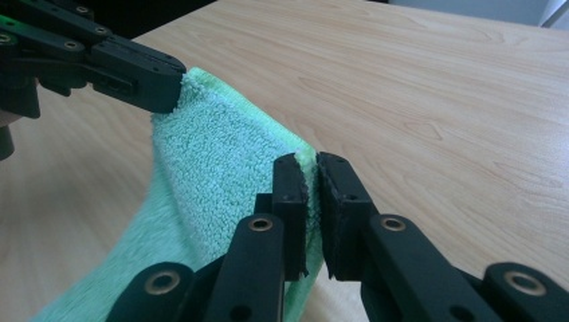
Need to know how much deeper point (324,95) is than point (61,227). 63 mm
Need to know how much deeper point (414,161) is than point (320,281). 47 mm
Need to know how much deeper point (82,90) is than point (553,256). 222 mm
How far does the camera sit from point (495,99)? 243 mm
